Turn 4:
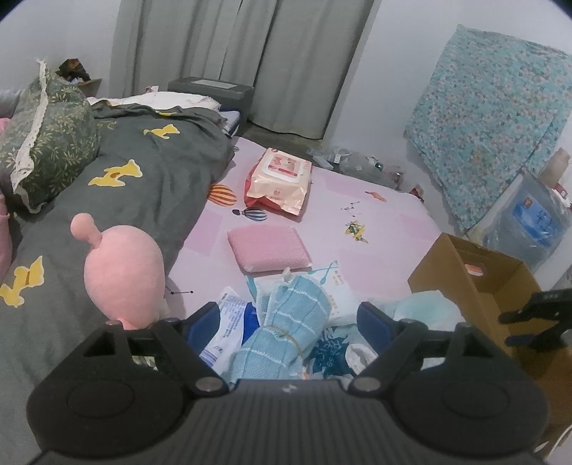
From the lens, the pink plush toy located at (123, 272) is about 17.9 cm away.
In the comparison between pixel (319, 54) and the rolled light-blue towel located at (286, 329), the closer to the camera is the rolled light-blue towel located at (286, 329).
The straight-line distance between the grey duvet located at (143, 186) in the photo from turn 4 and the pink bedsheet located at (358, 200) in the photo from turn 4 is 46.9 cm.
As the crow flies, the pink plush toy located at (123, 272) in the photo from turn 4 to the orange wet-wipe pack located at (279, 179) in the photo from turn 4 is 34.2 cm.
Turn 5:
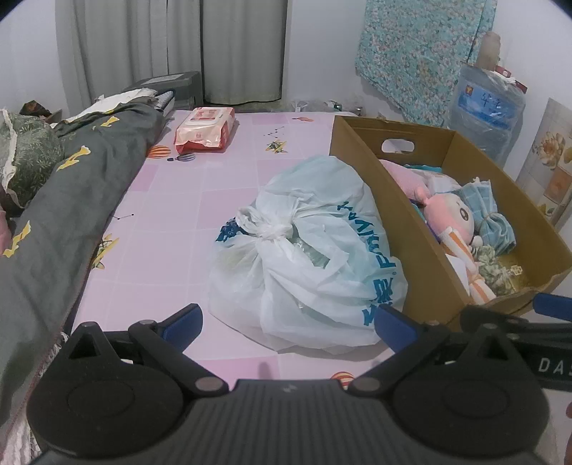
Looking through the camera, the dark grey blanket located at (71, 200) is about 30.6 cm away.
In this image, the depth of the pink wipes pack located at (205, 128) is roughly 51.4 cm.
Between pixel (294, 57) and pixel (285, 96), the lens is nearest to pixel (294, 57).
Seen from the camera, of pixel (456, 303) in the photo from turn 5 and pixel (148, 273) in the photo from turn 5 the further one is pixel (148, 273) in the photo from turn 5.
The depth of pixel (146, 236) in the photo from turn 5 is 34.4 cm.
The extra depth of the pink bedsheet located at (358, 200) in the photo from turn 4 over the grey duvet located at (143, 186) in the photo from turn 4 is 30.0 cm.
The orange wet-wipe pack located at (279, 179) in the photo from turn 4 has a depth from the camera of 47.1 cm.
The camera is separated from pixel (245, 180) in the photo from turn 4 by 52.5 cm.
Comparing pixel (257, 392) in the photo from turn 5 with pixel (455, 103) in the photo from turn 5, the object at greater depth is pixel (455, 103) in the photo from turn 5.
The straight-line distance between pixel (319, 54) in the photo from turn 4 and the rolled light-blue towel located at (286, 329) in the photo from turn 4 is 226.4 cm.
